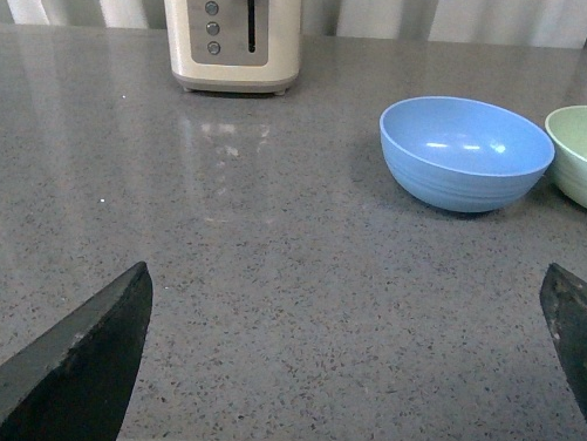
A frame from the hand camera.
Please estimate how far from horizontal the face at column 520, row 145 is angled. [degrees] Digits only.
72
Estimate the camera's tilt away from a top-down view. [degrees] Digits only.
53
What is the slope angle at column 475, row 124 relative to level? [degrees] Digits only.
73
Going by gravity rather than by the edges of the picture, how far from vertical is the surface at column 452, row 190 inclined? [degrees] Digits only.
17
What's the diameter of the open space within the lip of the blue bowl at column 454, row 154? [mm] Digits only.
128
